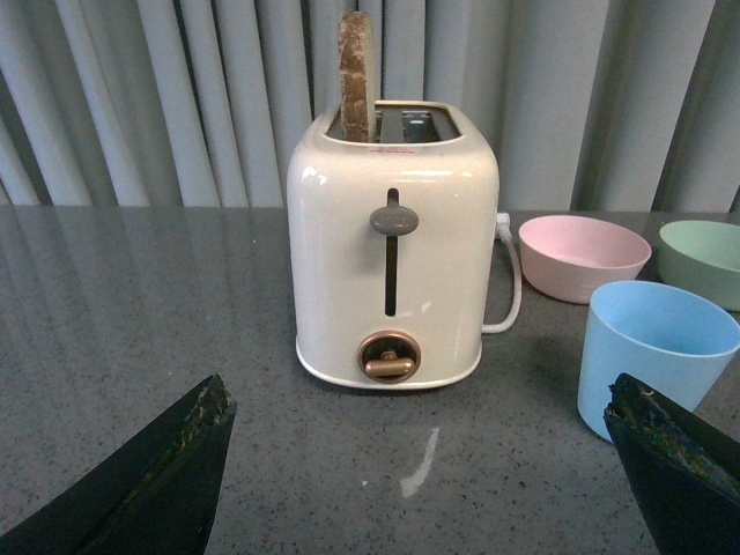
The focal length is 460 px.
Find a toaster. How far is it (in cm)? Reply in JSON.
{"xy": [391, 214], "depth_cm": 23.3}
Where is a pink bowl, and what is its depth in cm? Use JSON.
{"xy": [605, 253], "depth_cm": 47.0}
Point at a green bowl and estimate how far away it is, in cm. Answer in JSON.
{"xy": [687, 271], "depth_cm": 41.6}
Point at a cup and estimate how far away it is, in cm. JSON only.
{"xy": [656, 332], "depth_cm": 29.5}
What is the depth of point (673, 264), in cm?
42.9
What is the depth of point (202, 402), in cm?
8.6
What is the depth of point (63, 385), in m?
0.33
